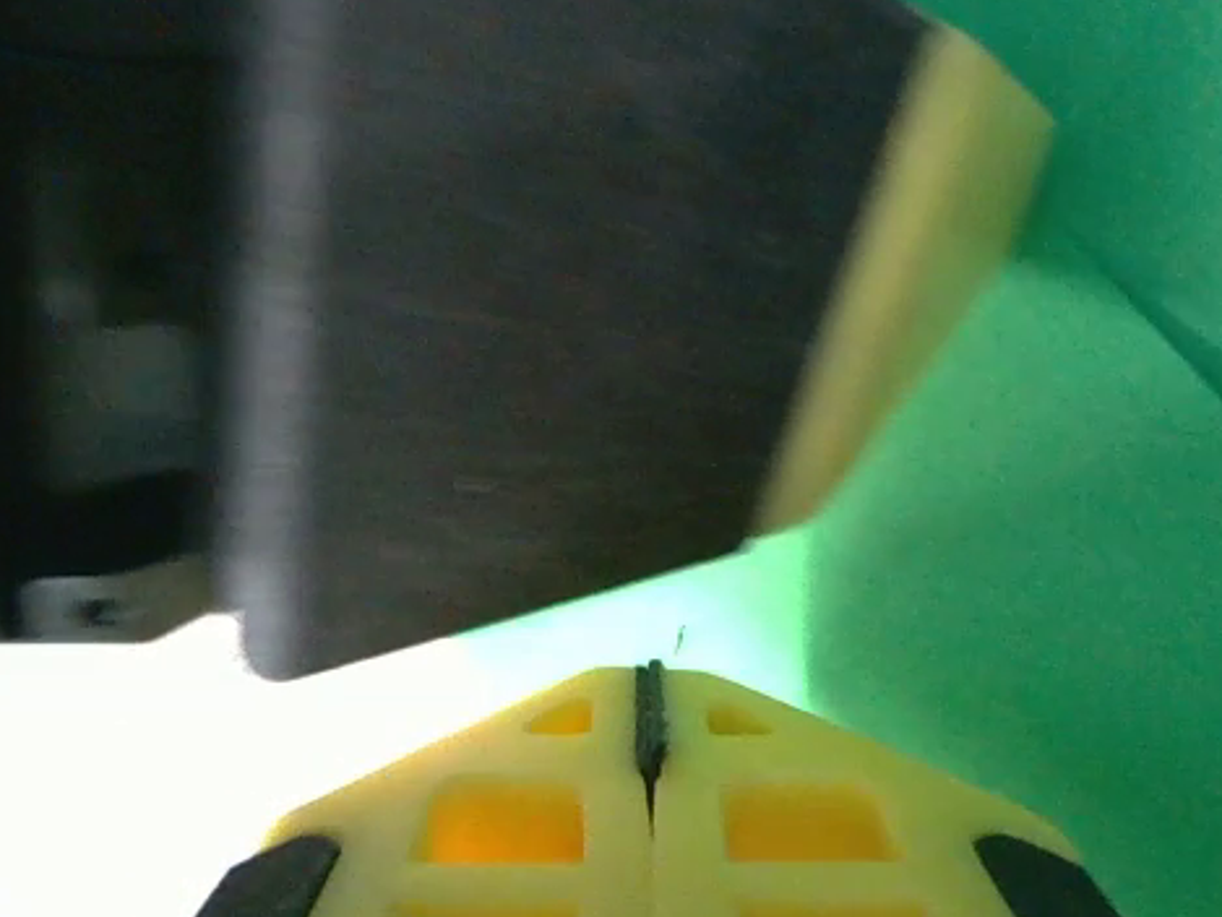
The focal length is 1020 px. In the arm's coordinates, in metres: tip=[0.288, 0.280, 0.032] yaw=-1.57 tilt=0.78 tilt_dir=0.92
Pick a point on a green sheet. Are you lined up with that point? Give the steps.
Green sheet: pixel (1142, 577)
Going straight down, the gripper lands at: (780, 662)
Offset right in the picture ≈ 0.036 m
Offset up in the picture ≈ 0.014 m
Picture right, in the arm's axes = (cos(yaw), sin(yaw)) = (cos(-1.57), sin(-1.57)) = (0.001, -1.000)
Picture up, in the arm's axes = (-sin(yaw), cos(yaw)) = (1.000, 0.001)
Move = offset right × picture right + offset up × picture up = 0.036 × (0.001, -1.000) + 0.014 × (1.000, 0.001) = (0.014, -0.036) m
Target = tip + move = (0.288, 0.280) + (0.014, -0.036) = (0.302, 0.244) m
Length of the move = √(0.014² + (-0.036)²) = 0.039 m
Lined up (within 0.02 m)? 0.039 ≥ 0.02, so no
